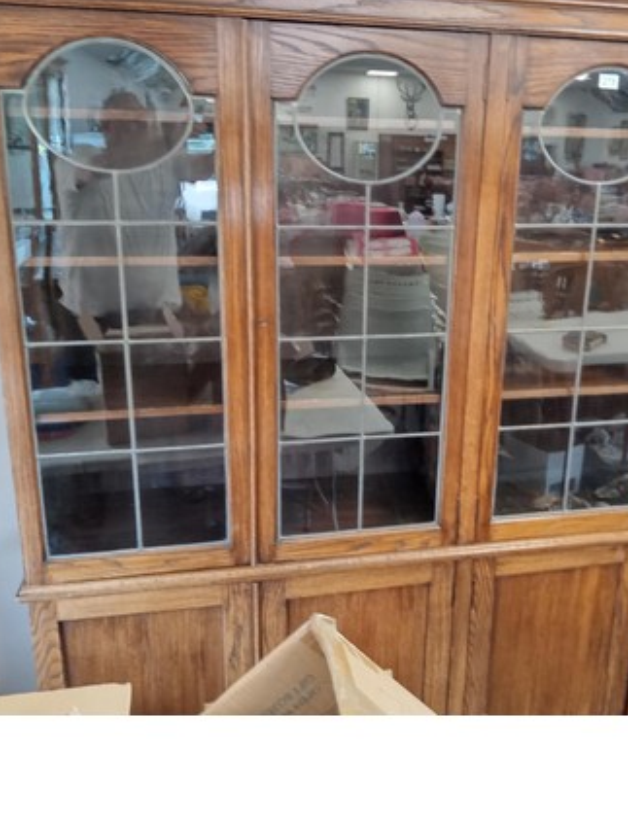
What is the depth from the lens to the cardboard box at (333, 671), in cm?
97.9
